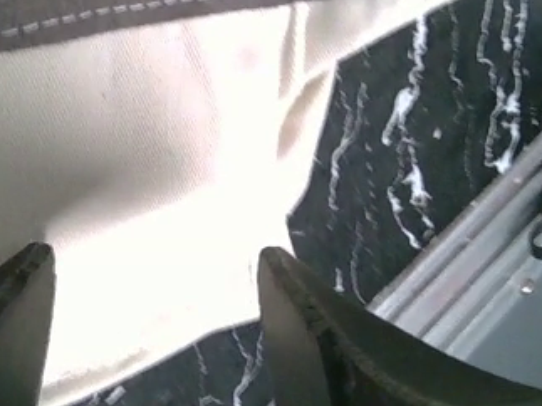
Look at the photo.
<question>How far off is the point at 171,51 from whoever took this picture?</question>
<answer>Roughly 146mm from the viewpoint.</answer>
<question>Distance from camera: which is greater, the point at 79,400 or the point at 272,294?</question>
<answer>That's the point at 79,400.</answer>
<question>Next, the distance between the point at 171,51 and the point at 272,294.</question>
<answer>About 59mm, straight-line.</answer>
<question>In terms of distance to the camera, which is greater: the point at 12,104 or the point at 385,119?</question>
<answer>The point at 385,119 is further.</answer>
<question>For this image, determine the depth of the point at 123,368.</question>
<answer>Its depth is about 166mm.</answer>
